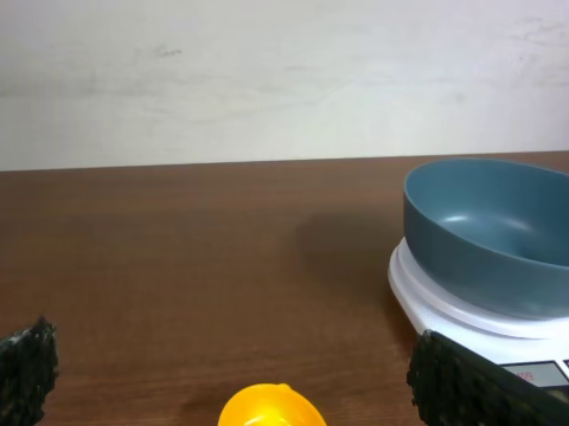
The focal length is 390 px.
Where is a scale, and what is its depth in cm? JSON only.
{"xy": [560, 353], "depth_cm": 27.0}
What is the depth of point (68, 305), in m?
0.347
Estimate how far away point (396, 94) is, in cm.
58.9
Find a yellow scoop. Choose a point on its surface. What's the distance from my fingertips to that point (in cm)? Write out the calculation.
Where the fingertips would meet: pixel (236, 349), depth ≈ 9.5 cm
Yellow scoop: pixel (267, 404), depth ≈ 23.1 cm
Forward = object depth − fingertip depth = 23.1 − 9.5 = 13.6 cm
Right of the fingertips ≈ 1.7 cm
Down from the fingertips ≈ 8.1 cm
Straight-line distance = √(forward² + right² + down²) = √(13.6² + 1.7² + 8.1²) = 15.9 cm
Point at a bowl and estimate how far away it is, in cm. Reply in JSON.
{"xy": [512, 224], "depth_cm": 35.8}
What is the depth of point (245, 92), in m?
0.572
